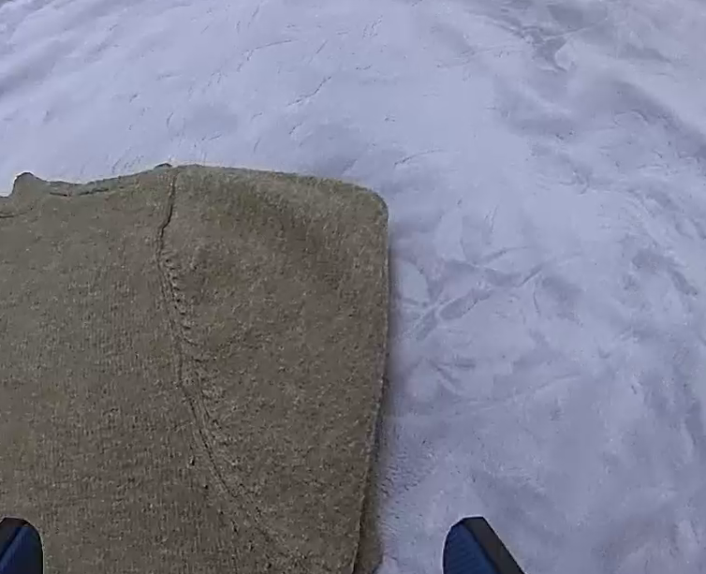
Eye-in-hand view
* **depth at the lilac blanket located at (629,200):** 266 millimeters
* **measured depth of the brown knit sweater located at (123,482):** 165 millimeters
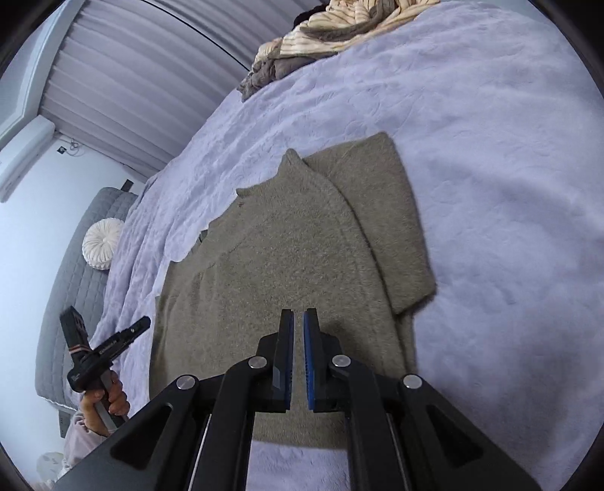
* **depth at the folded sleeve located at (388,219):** 143 millimeters
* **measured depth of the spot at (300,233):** 194 millimeters
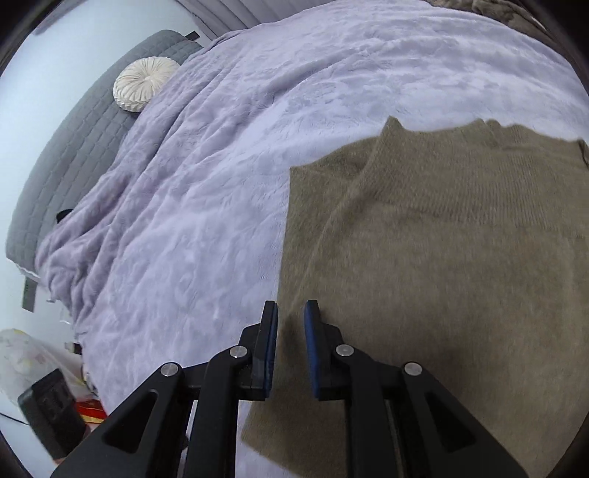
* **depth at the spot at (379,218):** 139 millimeters
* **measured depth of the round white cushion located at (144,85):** 671 millimeters
